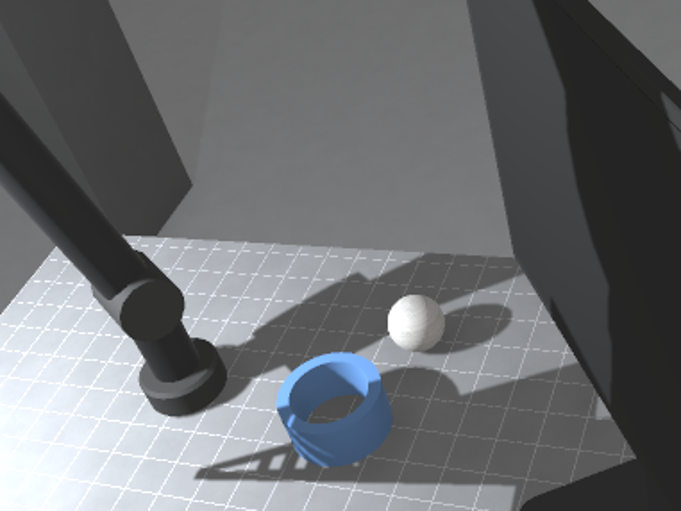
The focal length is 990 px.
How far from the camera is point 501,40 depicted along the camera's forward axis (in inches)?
25.33

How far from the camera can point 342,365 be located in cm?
93.8

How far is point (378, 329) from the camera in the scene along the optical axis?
102.5 centimetres

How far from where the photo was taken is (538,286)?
78.7 centimetres

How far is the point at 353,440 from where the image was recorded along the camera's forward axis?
882 mm

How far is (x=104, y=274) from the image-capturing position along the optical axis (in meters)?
0.898

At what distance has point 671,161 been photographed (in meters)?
0.423

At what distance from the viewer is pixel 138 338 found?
93.1cm
